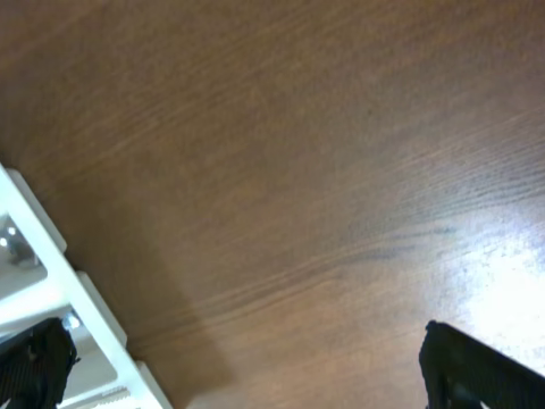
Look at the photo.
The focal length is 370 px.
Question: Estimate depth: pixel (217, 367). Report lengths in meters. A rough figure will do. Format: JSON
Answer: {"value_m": 0.35}

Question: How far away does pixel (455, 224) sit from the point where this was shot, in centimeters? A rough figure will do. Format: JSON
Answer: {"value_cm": 30}

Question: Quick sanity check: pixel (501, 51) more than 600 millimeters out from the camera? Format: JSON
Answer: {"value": false}

